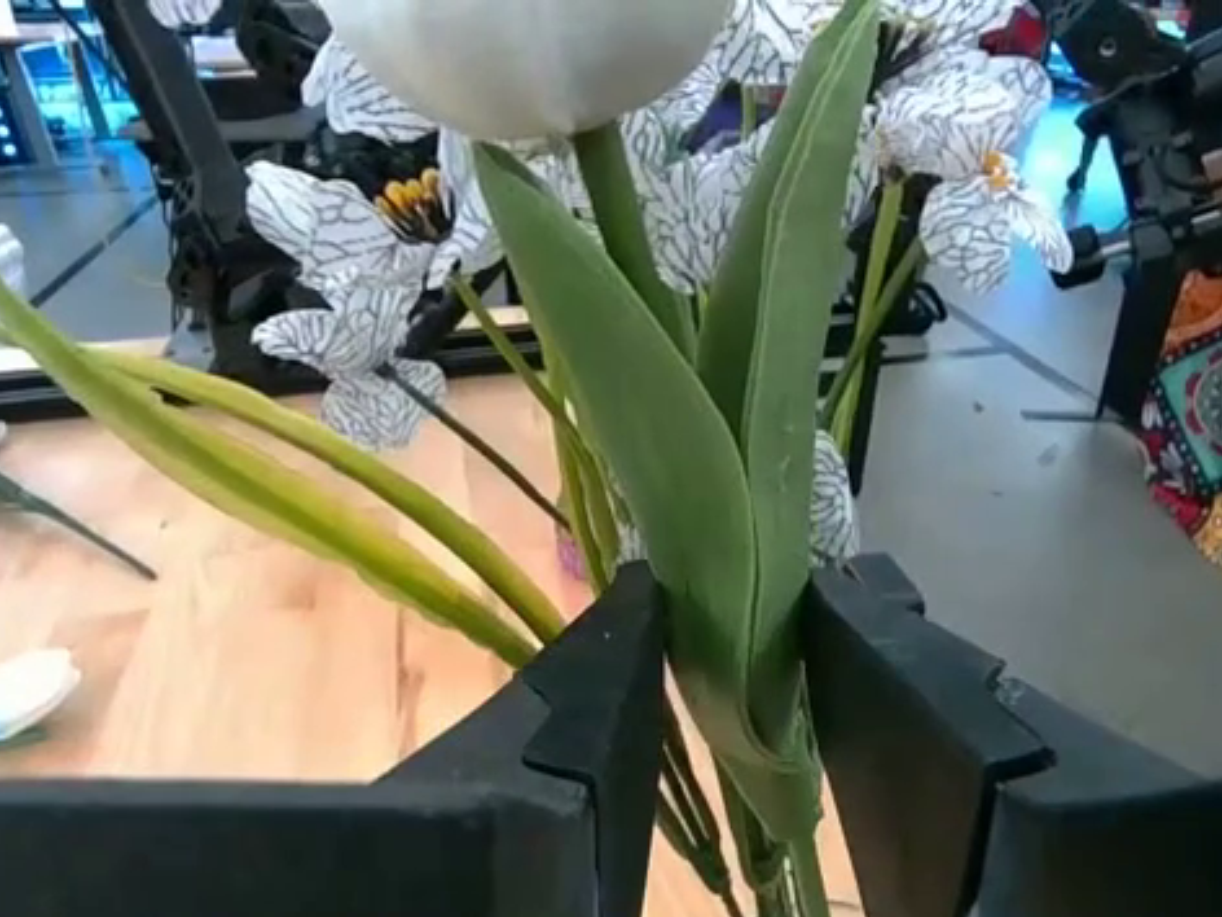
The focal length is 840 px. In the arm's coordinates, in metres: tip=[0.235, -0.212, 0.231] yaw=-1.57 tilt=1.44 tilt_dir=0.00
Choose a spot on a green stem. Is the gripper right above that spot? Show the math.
Green stem: at (604, 167)
Spot straight below the gripper: (731, 623)
Gap right in the image ≈ -0.017 m
Gap up in the image ≈ 0.006 m
Image right, in the arm's axes = (cos(yaw), sin(yaw)) = (cos(-1.57), sin(-1.57)) = (0.001, -1.000)
Image up, in the arm's axes = (-sin(yaw), cos(yaw)) = (1.000, 0.001)
Move = gap right × image right + gap up × image up = -0.017 × (0.001, -1.000) + 0.006 × (1.000, 0.001) = (0.006, 0.017) m
Goal = tip + move = (0.235, -0.212) + (0.006, 0.017) = (0.241, -0.195) m
Distance to move = √(0.006² + 0.017²) = 0.018 m
Lined up (within 0.02 m)? 0.018 < 0.02, so yes
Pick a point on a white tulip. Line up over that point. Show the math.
White tulip: at (11, 698)
Spot straight below the gripper: (731, 623)
Gap right in the image ≈ -0.305 m
Gap up in the image ≈ 0.207 m (measured in the arm's xy plane; from this camera angle, the point appears below the landing spot)
Image right, in the arm's axes = (cos(yaw), sin(yaw)) = (cos(-1.57), sin(-1.57)) = (0.001, -1.000)
Image up, in the arm's axes = (-sin(yaw), cos(yaw)) = (1.000, 0.001)
Move = gap right × image right + gap up × image up = -0.305 × (0.001, -1.000) + 0.207 × (1.000, 0.001) = (0.207, 0.305) m
Goal = tip + move = (0.235, -0.212) + (0.207, 0.305) = (0.442, 0.093) m
Distance to move = √(0.207² + 0.305²) = 0.369 m
Lined up before moving (within 0.02 m)? 0.369 ≥ 0.02, so no
